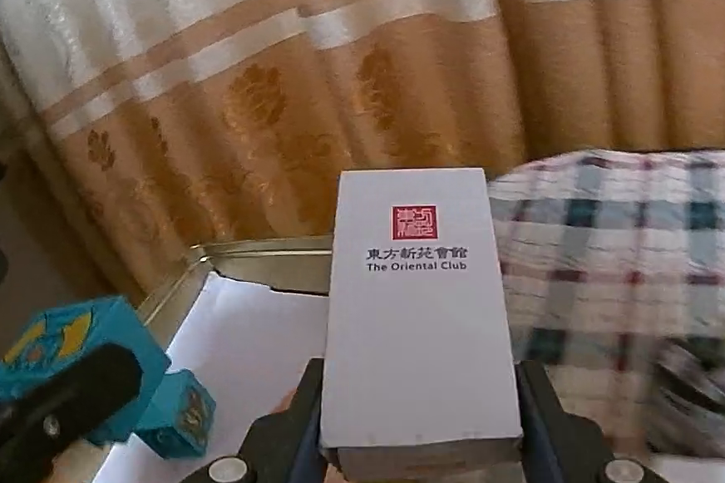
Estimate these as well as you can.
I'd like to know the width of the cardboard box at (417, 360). Somewhere near 3.8cm.
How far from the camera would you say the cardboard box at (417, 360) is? 10.2cm, roughly.
